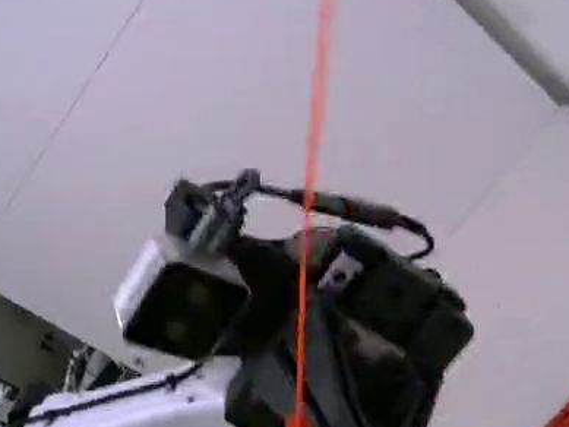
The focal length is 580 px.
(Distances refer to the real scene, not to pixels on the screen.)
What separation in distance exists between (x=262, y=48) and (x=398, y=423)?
71.5cm

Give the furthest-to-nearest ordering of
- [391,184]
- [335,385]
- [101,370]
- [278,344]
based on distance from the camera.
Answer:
[101,370]
[391,184]
[278,344]
[335,385]

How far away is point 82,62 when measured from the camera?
81.0 cm

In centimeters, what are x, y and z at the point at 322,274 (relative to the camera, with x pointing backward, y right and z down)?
(-24.7, 1.6, 2.6)

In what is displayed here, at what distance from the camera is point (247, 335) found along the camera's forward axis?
255 mm

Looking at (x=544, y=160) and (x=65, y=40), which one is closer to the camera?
(x=65, y=40)

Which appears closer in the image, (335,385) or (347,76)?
(335,385)

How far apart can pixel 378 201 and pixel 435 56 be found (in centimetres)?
23.5

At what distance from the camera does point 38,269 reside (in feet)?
2.866

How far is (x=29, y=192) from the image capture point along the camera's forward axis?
841mm

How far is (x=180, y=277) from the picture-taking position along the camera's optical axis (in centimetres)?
21.4

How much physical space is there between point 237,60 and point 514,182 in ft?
1.552

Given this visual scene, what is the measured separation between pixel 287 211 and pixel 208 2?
1.064 ft

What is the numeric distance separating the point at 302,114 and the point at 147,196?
0.266 metres

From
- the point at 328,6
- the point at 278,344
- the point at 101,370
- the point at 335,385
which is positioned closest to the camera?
the point at 335,385

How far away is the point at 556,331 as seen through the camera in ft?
2.253

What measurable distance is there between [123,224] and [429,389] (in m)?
0.725

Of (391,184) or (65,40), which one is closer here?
(65,40)

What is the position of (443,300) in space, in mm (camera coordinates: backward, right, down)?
(-239, 66, 36)

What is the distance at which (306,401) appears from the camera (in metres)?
0.205

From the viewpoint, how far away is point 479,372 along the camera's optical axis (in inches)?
29.20

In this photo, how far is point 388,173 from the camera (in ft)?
3.070

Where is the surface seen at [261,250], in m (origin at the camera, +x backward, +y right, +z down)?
(-0.242, -0.010, 0.016)
